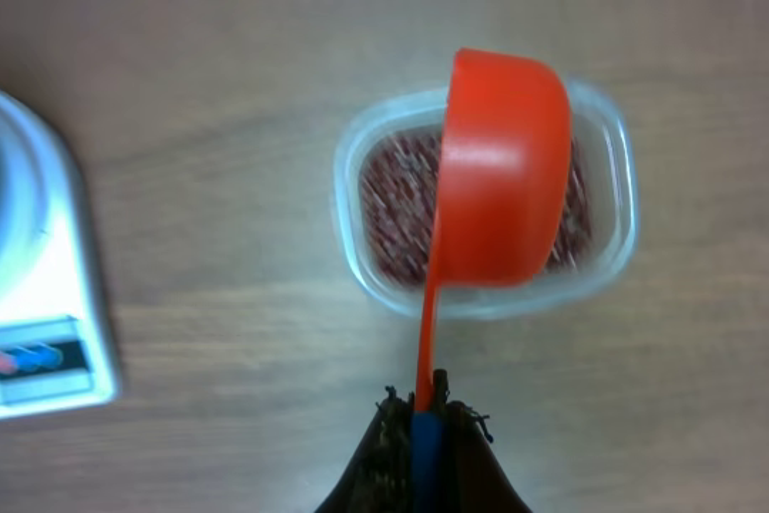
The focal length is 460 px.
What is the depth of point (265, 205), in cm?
31.4
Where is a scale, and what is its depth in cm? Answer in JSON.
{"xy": [50, 369], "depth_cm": 30.2}
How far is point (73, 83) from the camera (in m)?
0.306
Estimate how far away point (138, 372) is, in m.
0.320
